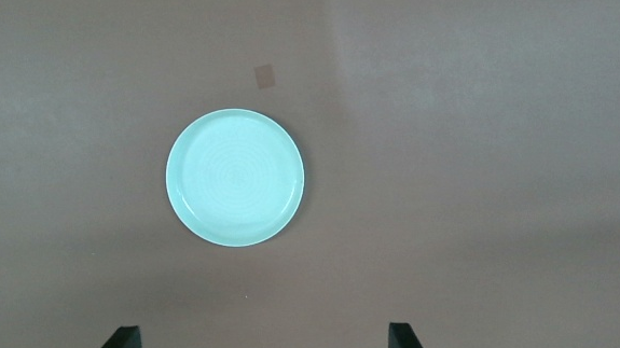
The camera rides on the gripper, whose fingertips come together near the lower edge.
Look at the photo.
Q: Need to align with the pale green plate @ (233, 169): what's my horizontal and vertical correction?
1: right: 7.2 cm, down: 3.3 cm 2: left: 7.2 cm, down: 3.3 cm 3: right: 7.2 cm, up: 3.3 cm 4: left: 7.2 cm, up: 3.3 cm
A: 4
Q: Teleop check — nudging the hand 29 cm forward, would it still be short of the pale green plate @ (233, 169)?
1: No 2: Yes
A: 2
